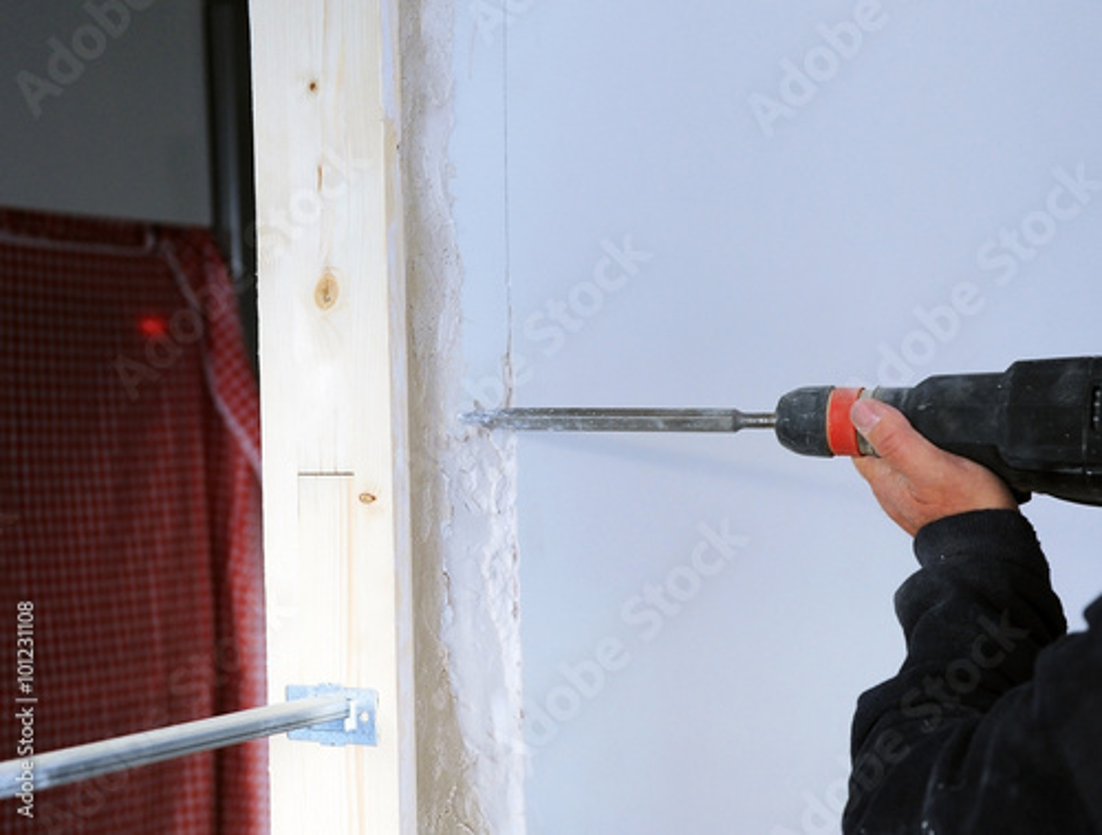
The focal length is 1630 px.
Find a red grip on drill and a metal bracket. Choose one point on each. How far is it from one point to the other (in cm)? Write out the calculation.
Red grip on drill: pixel (843, 421), depth ≈ 110.2 cm
Metal bracket: pixel (340, 725), depth ≈ 123.0 cm
Offset in the image plane ≈ 42.5 cm
Depth offset = 123.0 - 110.2 = 12.8 cm
Distance = sqrt(offset in the image plane^2 + depth offset^2) = sqrt(42.5^2 + 12.8^2) = 44.4 cm
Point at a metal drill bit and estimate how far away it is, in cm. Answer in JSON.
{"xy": [620, 419], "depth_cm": 123.8}
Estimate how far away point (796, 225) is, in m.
1.25
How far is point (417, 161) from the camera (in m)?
1.31
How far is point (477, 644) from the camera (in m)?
1.34
